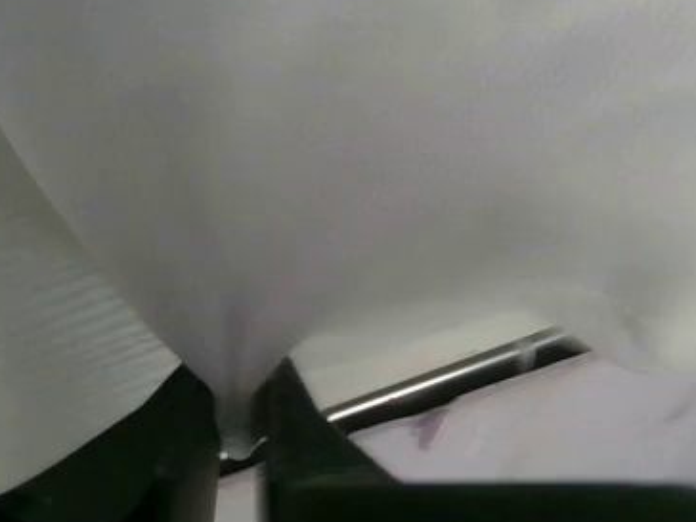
(1) Which is farther away in this picture, the spot at pixel (312, 415) or the spot at pixel (622, 171)?
Solution: the spot at pixel (622, 171)
(2) What's the as-the-crow-flies distance from the spot at pixel (442, 356) to the spot at pixel (530, 16)? [centimetres]
Solution: approximately 9.3 cm
(3) Give a pixel on any cloth, and its distance along the optical axis in centimetres.
Solution: (301, 85), 10.1 cm
